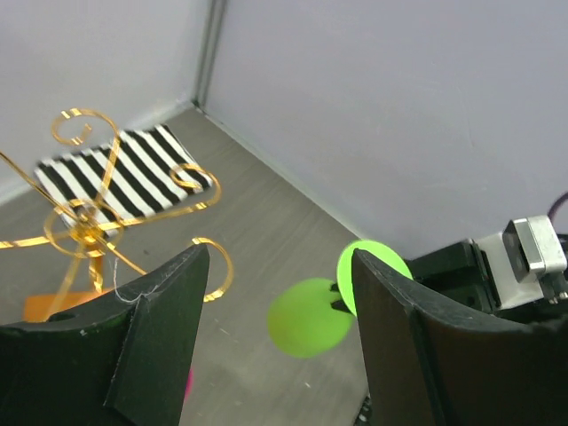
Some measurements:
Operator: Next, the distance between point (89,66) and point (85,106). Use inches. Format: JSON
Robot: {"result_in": 3.3}
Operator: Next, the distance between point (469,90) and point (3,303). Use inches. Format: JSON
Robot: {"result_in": 32.3}
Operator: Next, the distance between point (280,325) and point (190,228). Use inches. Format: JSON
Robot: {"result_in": 14.9}
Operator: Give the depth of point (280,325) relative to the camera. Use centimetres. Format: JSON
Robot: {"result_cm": 37.3}
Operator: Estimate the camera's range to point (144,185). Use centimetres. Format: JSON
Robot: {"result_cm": 69.8}
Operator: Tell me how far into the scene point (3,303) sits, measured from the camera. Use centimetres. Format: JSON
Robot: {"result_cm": 51.2}
